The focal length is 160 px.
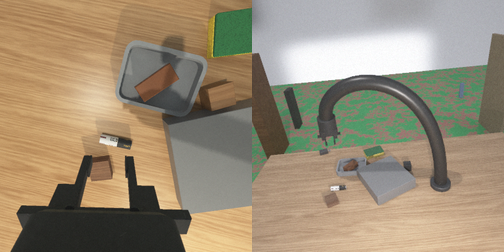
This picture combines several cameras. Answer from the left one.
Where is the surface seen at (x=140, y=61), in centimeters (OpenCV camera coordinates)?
(2.7, -12.6, 31.2)

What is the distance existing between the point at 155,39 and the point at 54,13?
0.656ft

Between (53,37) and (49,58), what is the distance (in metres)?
0.039

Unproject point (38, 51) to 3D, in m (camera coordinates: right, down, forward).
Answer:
(-0.179, -0.153, 0.306)

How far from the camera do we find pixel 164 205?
408 mm

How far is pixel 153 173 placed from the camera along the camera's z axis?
384mm

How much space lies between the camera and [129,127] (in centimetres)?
35.2

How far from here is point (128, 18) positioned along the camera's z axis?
29.4 cm

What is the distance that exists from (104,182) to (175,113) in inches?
9.26

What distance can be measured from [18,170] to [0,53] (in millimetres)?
279

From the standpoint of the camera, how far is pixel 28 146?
364 millimetres

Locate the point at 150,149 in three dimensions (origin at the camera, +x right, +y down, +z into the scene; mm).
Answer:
(56, 53, 366)

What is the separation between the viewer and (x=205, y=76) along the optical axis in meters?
0.324

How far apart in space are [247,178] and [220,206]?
8.1 cm

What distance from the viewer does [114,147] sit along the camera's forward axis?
1.198 feet

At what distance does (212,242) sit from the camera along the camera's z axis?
1.444 ft

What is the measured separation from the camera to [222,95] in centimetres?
29.3
